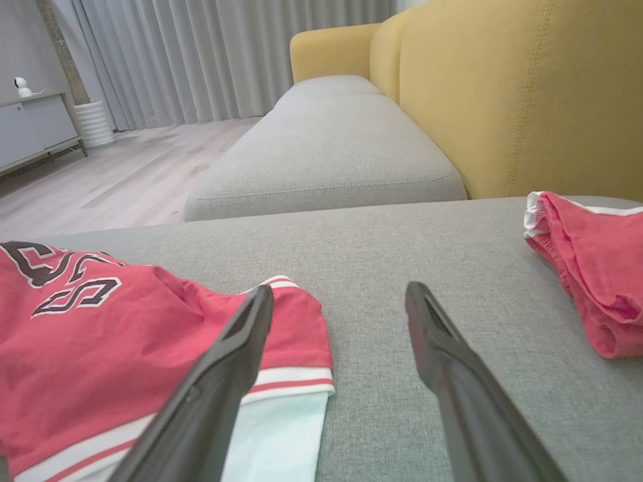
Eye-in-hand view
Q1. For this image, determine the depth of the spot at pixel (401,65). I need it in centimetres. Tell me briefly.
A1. The camera sees the spot at pixel (401,65) at a depth of 139.8 centimetres.

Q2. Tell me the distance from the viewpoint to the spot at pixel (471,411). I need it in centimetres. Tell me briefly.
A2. The camera sees the spot at pixel (471,411) at a depth of 6.2 centimetres.

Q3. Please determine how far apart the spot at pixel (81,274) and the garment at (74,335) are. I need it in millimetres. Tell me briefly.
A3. distance from the spot at pixel (81,274) to the garment at (74,335) is roughly 55 millimetres

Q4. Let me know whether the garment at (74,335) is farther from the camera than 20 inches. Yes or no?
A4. no

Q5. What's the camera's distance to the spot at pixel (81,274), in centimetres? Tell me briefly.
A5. The spot at pixel (81,274) lies at roughly 22.0 centimetres from the camera.

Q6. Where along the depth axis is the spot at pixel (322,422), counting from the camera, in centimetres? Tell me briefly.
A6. The distance between the lens and the spot at pixel (322,422) is 16.7 centimetres.

